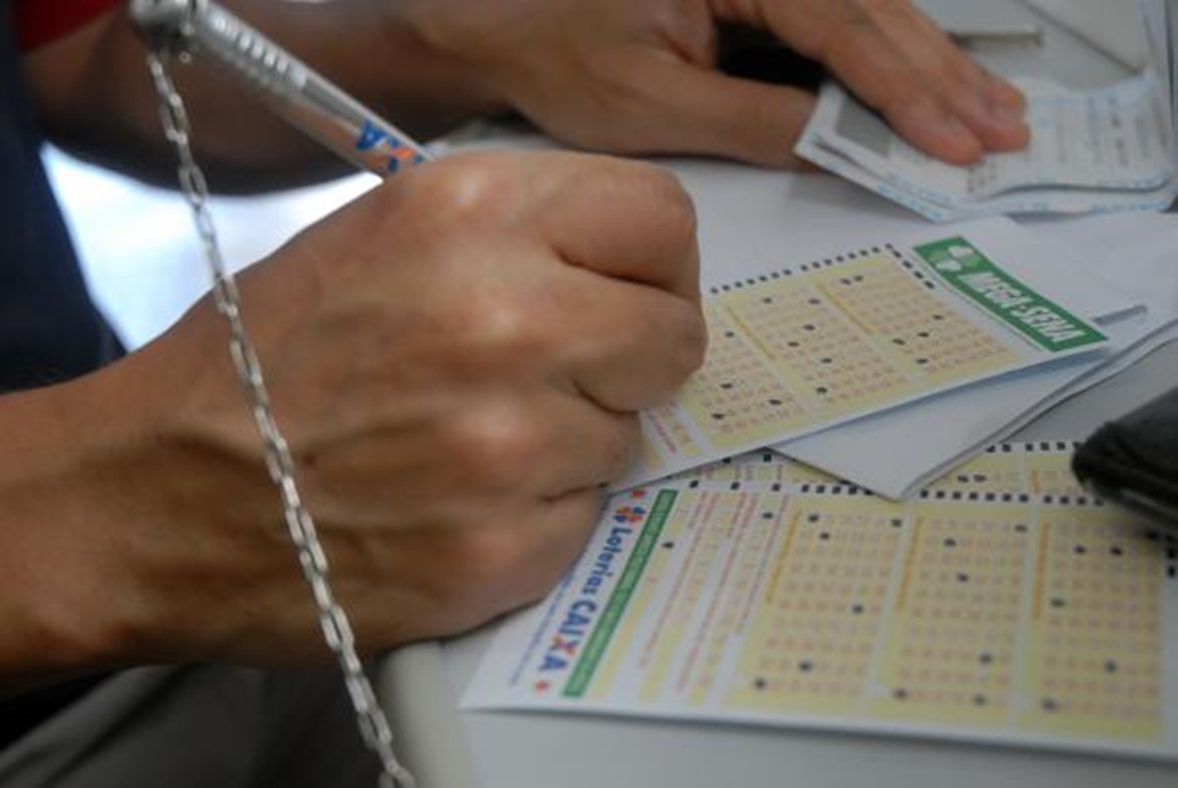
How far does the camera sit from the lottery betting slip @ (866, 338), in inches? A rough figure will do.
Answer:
19 inches.
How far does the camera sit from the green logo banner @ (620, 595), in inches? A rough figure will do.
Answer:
16 inches.
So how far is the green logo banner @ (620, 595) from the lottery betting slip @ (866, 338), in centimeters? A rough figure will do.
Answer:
10 centimeters.
